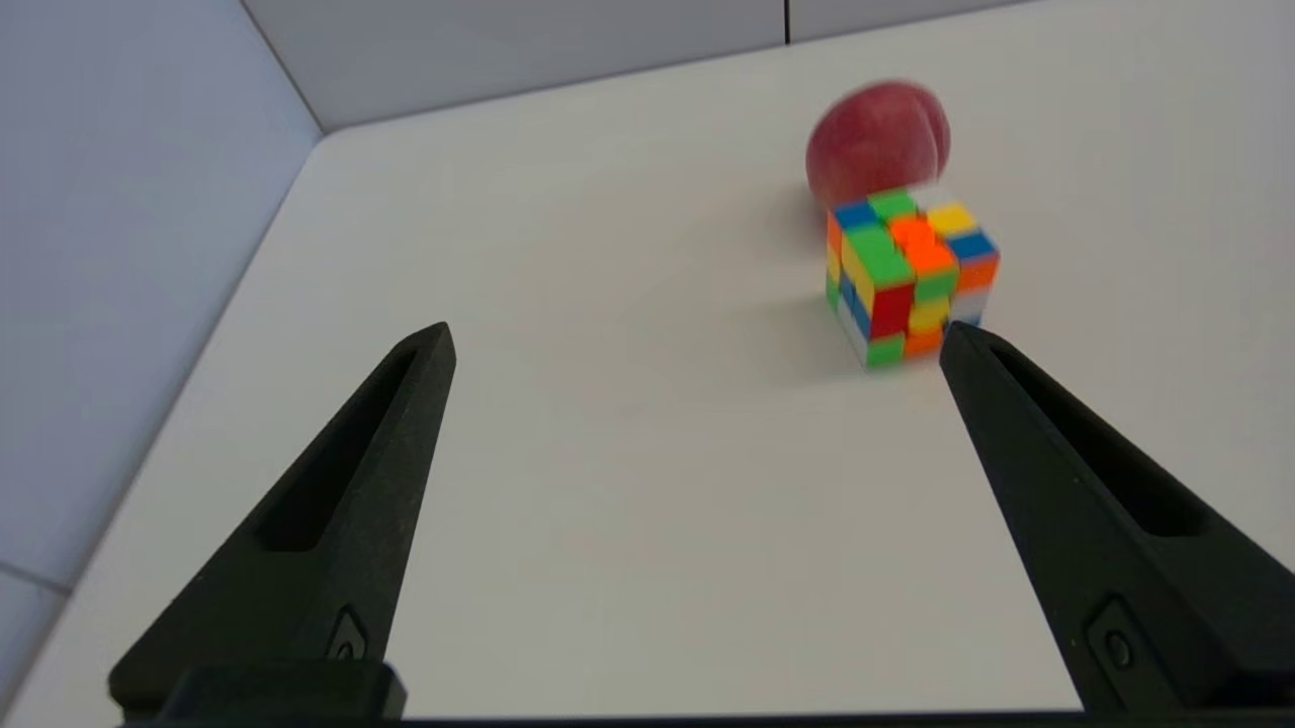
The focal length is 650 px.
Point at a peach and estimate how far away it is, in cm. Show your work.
Position in the image: (878, 142)
Opposite edges: (806, 159), (947, 120)
Apparent size = sqrt((947 - 806)^2 + (159 - 120)^2) = 146 px
Actual size ≈ 7.1 cm
Depth = focal length * actual size / apparent size = 650 * 7.1 / 146 = 31.6 cm
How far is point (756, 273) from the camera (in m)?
0.37
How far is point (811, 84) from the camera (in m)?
0.48
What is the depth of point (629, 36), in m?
0.51
